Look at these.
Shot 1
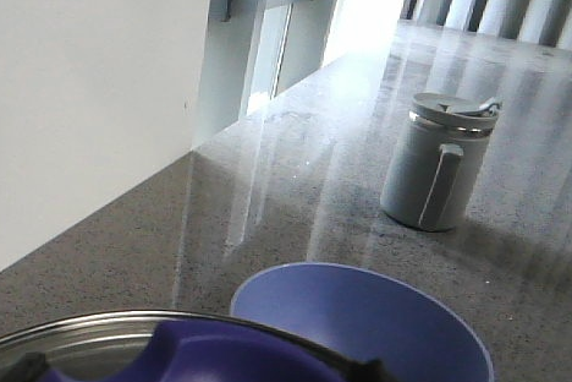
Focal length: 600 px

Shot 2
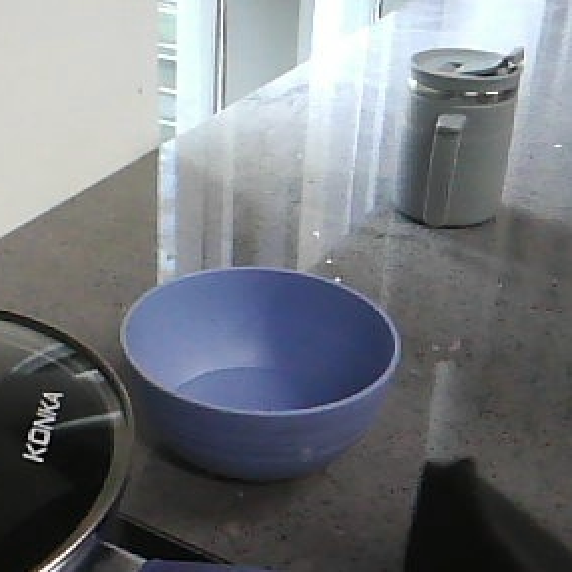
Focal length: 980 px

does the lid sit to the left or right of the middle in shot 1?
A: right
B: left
A
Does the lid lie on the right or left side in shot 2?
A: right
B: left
B
